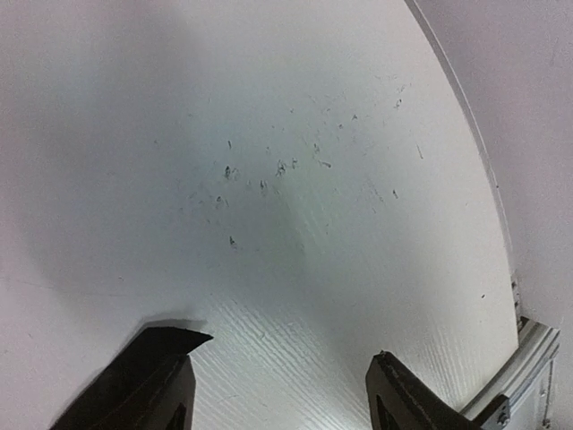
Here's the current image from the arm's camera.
The camera sees pixel 486,173 at a depth of 19.1 cm.
The distance from the camera to pixel 46,234 is 12.3 cm.
From where the picture was taken, pixel 352,398 is about 18.2 cm away.
Between pixel 46,234 and pixel 312,356, the distance is 16.0 cm.
From pixel 136,348 to pixel 486,173 it is 25.3 cm.
Pixel 319,157 has a depth from the camera of 15.5 cm.
From the viewpoint of this photo, pixel 312,356 is 16.9 cm away.
From the viewpoint of this photo, pixel 328,179 is 15.8 cm away.
